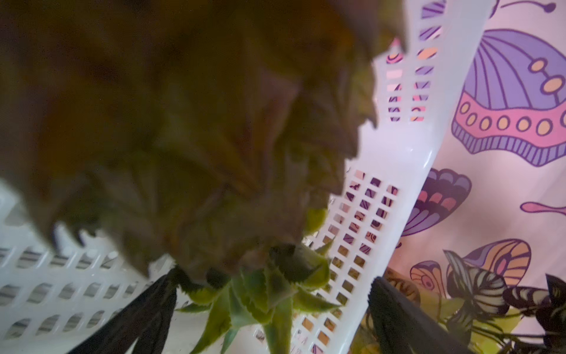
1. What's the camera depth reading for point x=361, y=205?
~17.8 cm
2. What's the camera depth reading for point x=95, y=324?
~11.6 cm
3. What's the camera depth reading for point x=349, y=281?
~16.7 cm
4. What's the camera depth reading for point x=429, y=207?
~31.7 cm
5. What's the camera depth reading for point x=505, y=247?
~27.1 cm
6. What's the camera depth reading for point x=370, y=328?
~22.7 cm
